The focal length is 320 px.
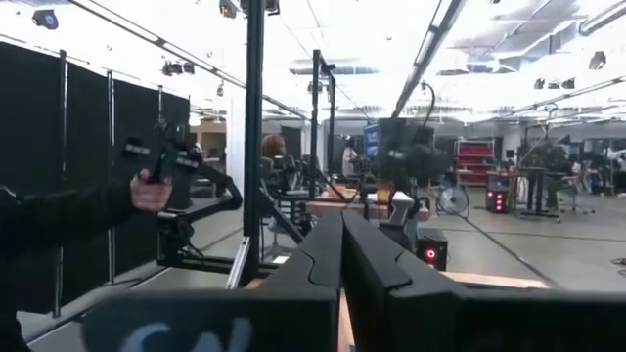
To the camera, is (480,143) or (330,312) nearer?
(330,312)

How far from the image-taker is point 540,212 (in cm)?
465.8

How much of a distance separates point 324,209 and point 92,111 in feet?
6.36

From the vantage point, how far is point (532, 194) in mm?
4675

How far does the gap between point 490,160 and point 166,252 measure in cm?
503.2

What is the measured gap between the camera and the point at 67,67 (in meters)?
2.21

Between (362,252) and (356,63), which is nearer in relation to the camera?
(362,252)

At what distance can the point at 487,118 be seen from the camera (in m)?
4.80

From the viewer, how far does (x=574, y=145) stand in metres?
4.58

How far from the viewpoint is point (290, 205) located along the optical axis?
2.21 m

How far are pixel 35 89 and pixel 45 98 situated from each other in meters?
0.07

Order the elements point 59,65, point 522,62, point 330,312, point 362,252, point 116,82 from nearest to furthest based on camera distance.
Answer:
point 330,312 < point 362,252 < point 59,65 < point 116,82 < point 522,62

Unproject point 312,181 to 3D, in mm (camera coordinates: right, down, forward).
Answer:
(9, 61, 2360)

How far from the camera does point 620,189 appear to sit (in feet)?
14.65

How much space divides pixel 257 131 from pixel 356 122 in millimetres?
4084

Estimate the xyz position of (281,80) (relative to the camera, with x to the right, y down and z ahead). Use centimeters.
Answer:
(-47.0, -144.7, 492.4)

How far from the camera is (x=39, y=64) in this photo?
2.06 meters

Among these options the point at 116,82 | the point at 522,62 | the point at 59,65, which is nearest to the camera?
the point at 59,65

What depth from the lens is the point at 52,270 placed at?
2166 millimetres

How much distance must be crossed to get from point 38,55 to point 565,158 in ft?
20.16

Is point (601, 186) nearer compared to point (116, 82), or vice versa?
point (116, 82)

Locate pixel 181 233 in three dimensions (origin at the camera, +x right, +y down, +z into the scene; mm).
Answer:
(-376, 173, 909)

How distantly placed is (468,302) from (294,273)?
0.04 m
